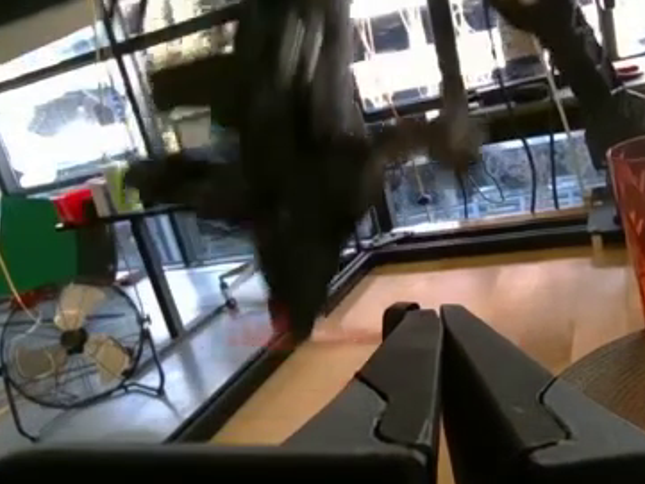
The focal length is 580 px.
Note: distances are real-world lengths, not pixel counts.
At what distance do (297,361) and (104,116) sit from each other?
3310 mm

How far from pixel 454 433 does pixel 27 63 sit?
4.099m

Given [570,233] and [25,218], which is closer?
[570,233]

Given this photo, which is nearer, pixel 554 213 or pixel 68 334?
pixel 554 213

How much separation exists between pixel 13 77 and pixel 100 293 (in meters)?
2.270

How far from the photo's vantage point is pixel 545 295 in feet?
1.908

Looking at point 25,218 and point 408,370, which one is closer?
point 408,370

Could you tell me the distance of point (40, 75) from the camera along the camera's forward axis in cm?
363.3

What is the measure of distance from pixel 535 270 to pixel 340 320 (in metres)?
0.233

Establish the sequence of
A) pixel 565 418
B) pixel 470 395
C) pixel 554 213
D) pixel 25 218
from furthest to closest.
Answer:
pixel 25 218 > pixel 554 213 > pixel 470 395 > pixel 565 418

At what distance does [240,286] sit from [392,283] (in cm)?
221.7

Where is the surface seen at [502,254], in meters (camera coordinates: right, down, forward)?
(0.231, 0.016, 0.717)

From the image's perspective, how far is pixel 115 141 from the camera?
357.4cm

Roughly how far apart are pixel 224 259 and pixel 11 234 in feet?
3.362

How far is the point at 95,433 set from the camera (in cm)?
201.5

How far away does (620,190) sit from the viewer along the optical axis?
42.4 centimetres

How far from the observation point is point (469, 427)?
0.087 m

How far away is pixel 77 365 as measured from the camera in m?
2.093

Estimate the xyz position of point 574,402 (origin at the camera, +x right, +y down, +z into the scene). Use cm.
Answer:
(2.9, 1.9, 6.5)

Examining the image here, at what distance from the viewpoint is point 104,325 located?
6.868 feet

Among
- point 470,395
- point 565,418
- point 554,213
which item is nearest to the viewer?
point 565,418

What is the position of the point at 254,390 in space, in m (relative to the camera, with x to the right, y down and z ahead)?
(-0.064, 0.144, 0.577)

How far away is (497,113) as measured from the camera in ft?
3.135
